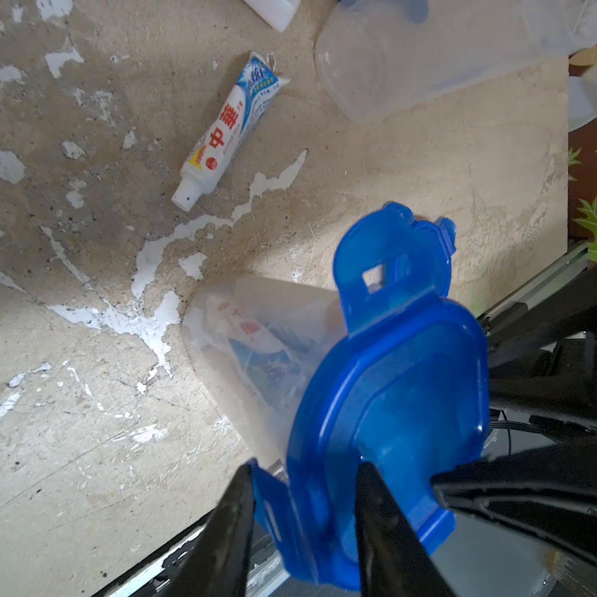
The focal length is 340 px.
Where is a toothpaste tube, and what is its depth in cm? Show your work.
Position in the image: (227, 130)
Endpoints: (184, 209), (269, 66)
Apparent span = √((269 − 184)² + (209 − 66)²) = 166 px
Physical span ≈ 9.2 cm
Depth = focal length × physical span / apparent span = 340 × 9.2 / 166 = 18.8 cm
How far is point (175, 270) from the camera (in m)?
0.20
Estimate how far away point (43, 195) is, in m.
0.16
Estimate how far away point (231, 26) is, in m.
0.20
